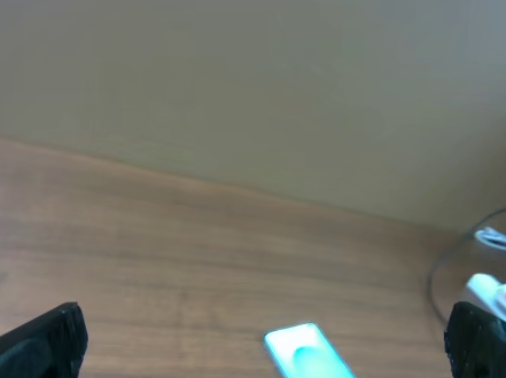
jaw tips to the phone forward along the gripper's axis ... 7 inches
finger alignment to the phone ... 2 inches to the right and 10 inches down
